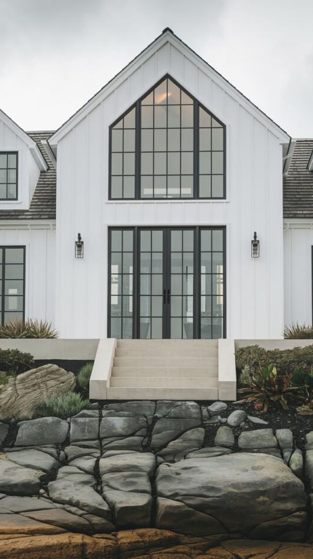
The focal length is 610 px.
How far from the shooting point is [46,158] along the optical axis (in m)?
20.5

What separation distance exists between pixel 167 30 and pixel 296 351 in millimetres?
8971

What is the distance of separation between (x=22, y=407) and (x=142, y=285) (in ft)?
17.8

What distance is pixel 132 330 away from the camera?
15.9 metres

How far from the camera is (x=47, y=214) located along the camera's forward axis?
56.5ft

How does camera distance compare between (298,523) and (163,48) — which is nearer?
(298,523)

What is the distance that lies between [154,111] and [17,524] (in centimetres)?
1170

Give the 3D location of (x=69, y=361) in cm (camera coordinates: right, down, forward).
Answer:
(-203, 191, 1414)

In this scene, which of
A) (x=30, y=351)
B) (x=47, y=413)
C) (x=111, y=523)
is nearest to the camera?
(x=111, y=523)

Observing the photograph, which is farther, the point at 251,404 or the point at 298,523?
the point at 251,404

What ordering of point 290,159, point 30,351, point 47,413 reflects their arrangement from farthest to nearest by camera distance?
point 290,159, point 30,351, point 47,413

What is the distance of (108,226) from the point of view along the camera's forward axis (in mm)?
16164

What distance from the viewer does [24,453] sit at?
10086 mm

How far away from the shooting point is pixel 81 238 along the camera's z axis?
16.1m

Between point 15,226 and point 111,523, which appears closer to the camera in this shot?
point 111,523

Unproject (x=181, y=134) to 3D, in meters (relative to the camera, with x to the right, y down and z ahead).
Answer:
(0.67, -3.88, 16.36)

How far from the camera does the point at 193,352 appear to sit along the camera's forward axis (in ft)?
46.3

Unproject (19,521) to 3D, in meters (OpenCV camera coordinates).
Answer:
(-1.74, 3.08, 7.76)

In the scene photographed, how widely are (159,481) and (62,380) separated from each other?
14.2 feet

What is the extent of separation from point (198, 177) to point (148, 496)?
9692mm

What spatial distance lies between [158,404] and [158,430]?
973 millimetres

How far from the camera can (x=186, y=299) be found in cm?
1592

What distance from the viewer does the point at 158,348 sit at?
1427cm
